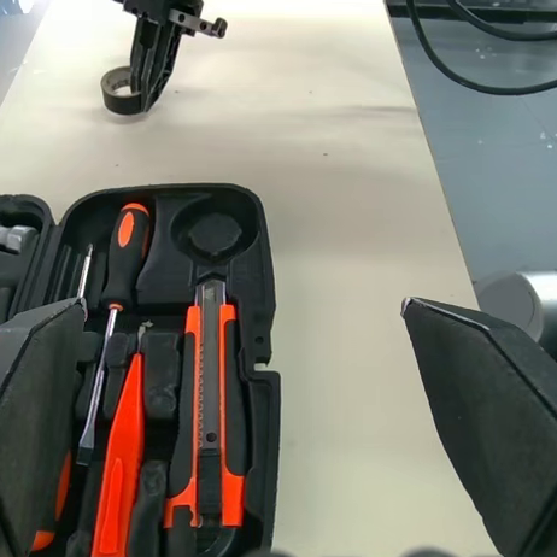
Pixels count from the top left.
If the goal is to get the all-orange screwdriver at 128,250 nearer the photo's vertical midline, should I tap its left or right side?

left

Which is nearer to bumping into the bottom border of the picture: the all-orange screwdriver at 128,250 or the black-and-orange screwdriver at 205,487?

the black-and-orange screwdriver

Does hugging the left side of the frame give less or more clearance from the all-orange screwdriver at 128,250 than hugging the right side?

less

